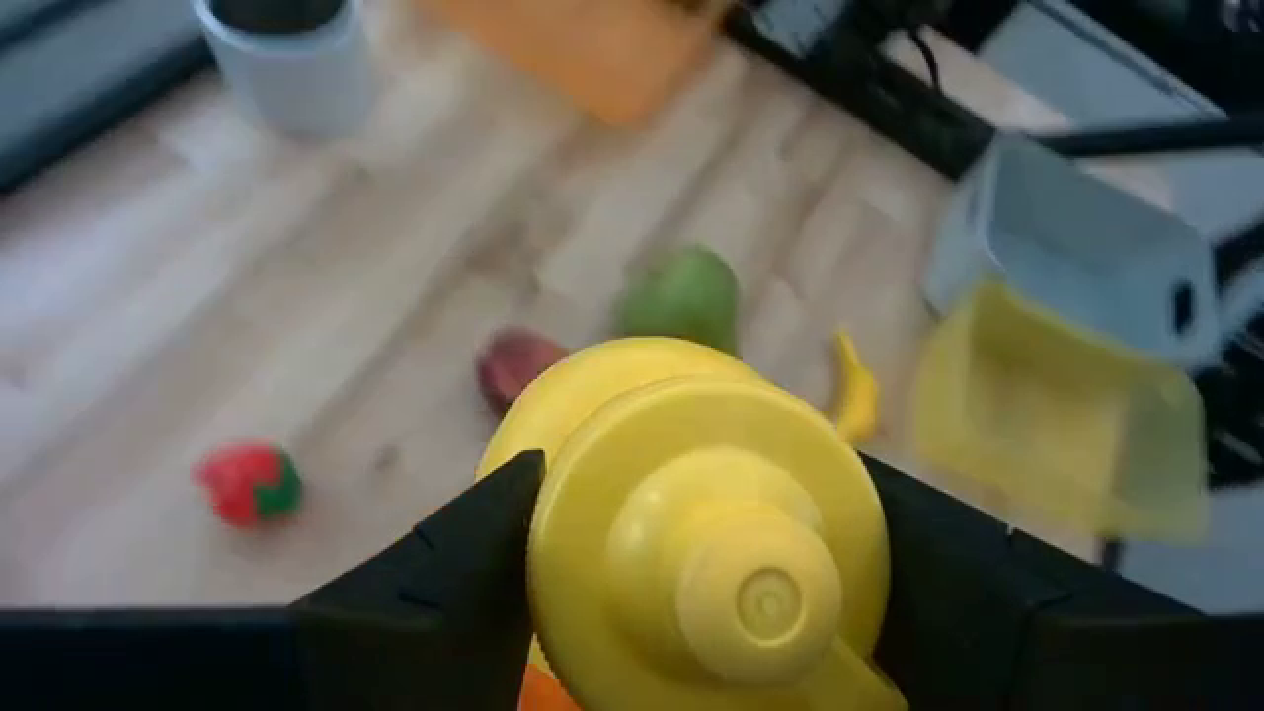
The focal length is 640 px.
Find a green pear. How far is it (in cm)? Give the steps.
Position in the image: (678, 303)
Endpoints: (629, 284), (738, 303)
Size in pixels = √((738 − 629)² + (303 − 284)²) = 111 px
Real size ≈ 7.3 cm
Distance from the camera = focal length × real size / size in pixels = 640 × 7.3 / 111 = 42.1 cm
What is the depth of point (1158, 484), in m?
0.45
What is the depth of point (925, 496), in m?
0.08
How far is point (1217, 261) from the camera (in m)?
0.51
